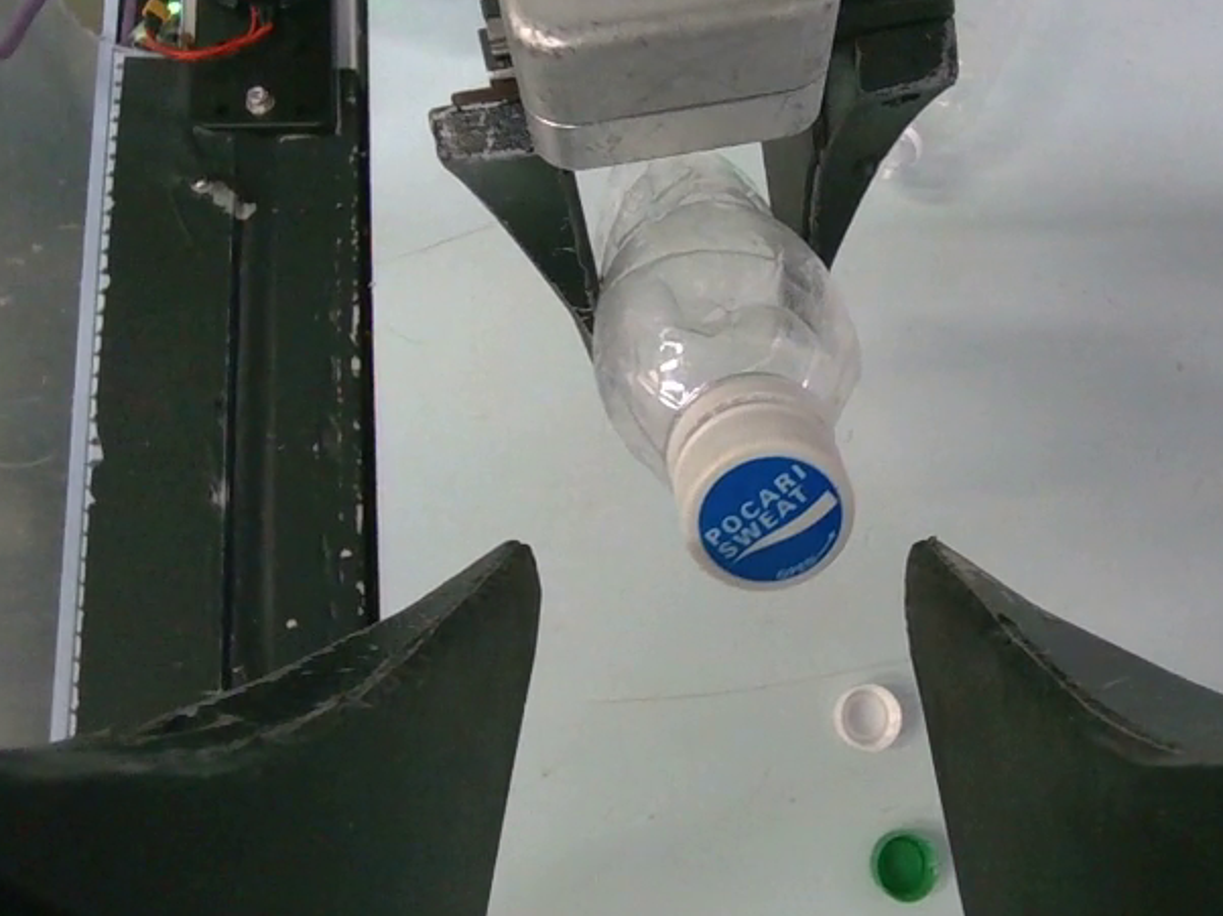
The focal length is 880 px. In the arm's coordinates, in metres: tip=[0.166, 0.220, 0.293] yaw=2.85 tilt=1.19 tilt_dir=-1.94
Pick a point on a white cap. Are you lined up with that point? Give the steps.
White cap: pixel (760, 482)
Spot straight below the gripper: (718, 559)
Offset right in the picture ≈ 0.004 m
Offset up in the picture ≈ 0.011 m
Picture right, in the arm's axes = (cos(yaw), sin(yaw)) = (cos(2.85), sin(2.85)) = (-0.958, 0.287)
Picture up, in the arm's axes = (-sin(yaw), cos(yaw)) = (-0.287, -0.958)
Move = offset right × picture right + offset up × picture up = 0.004 × (-0.958, 0.287) + 0.011 × (-0.287, -0.958) = (-0.007, -0.009) m
Goal = tip + move = (0.166, 0.220) + (-0.007, -0.009) = (0.159, 0.211) m
Length of the move = √((-0.007)² + (-0.009)²) = 0.011 m
Lined up (within 0.02 m)? 0.011 < 0.02, so yes
